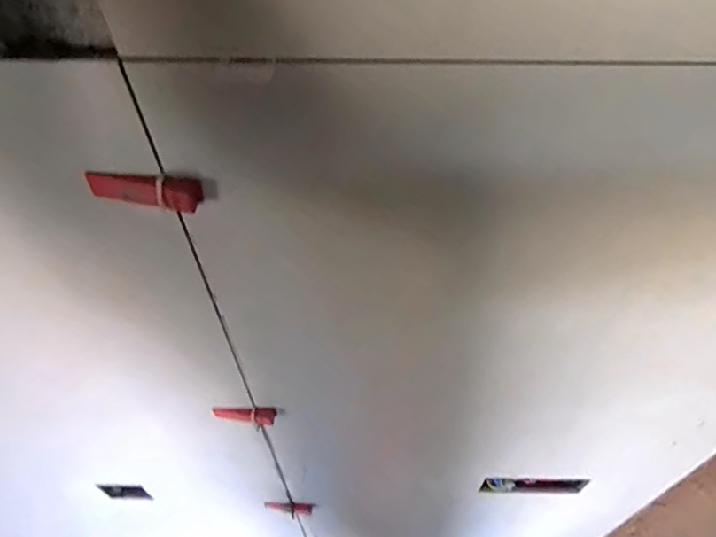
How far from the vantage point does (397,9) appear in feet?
1.91

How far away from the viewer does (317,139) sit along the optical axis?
403 millimetres

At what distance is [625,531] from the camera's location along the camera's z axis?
3.224 ft

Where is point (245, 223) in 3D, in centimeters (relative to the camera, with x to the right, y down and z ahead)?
(-9.4, -3.7, 43.7)

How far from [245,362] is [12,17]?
1.182ft

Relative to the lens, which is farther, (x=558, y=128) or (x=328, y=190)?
(x=328, y=190)

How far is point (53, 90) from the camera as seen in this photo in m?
0.32

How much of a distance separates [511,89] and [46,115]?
0.32m

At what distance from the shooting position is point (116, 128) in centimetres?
36.9

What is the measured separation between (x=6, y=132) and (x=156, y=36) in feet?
0.40

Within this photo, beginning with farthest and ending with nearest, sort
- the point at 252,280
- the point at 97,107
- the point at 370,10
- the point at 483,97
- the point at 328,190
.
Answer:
the point at 370,10 > the point at 252,280 > the point at 328,190 > the point at 483,97 > the point at 97,107

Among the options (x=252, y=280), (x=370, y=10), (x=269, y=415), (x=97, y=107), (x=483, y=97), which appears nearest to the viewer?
(x=97, y=107)

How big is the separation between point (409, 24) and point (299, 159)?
29.6cm

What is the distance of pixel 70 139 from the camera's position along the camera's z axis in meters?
0.37

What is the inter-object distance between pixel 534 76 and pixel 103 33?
0.938 feet

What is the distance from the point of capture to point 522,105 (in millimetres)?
388

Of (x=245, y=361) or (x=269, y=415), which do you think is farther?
(x=269, y=415)

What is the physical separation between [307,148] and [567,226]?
0.742 ft

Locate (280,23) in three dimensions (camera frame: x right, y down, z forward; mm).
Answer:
(-68, -217, 460)

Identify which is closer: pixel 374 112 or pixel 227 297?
pixel 374 112

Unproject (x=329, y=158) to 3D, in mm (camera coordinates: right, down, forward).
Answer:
(-23, -89, 417)

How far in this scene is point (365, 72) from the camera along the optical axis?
37.6 cm

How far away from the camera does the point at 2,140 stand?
351mm
